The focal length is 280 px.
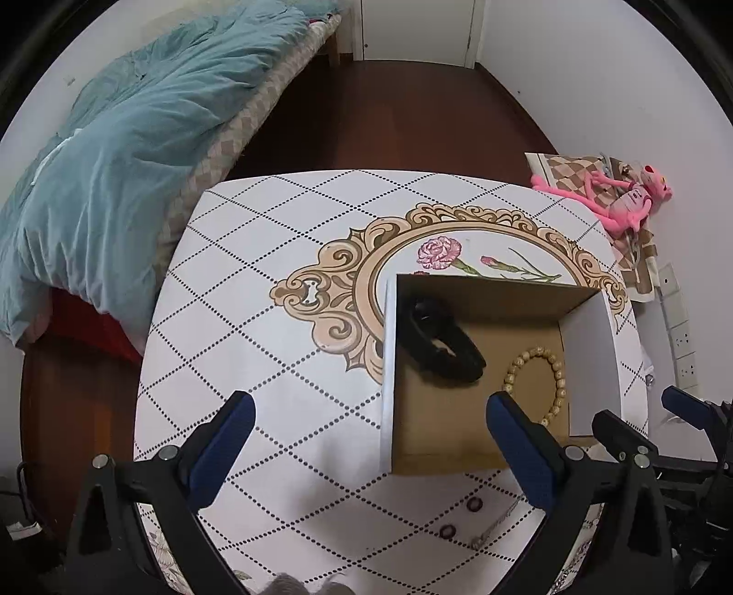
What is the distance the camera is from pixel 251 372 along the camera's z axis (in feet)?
0.73

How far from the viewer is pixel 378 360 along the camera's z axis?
8.87 inches

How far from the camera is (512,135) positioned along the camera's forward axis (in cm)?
108.0

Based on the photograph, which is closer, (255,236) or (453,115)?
(255,236)

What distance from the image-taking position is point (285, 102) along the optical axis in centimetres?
120.1

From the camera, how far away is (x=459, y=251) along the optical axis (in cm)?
26.5

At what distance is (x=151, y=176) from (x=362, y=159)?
0.88 meters

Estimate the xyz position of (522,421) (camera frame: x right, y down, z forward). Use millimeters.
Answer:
(54, 39, 83)

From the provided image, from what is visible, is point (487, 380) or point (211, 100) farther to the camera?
point (211, 100)

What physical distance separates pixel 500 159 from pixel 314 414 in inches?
48.51

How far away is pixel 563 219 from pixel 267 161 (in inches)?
42.27

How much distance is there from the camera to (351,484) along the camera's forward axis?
18.7 centimetres

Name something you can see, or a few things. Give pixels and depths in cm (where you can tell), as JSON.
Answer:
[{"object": "table", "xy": [256, 293], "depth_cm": 25.0}, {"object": "wooden bead bracelet", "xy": [538, 379]}, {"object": "teal quilt", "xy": [114, 155]}, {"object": "open cardboard box", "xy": [386, 365], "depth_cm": 15.3}, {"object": "black watch", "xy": [440, 343]}]

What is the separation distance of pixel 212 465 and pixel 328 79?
6.497 feet

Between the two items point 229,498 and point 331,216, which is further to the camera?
point 331,216

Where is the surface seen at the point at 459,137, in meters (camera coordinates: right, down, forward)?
(0.406, -0.782, 1.042)

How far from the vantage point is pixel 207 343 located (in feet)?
0.76

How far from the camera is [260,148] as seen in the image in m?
1.02
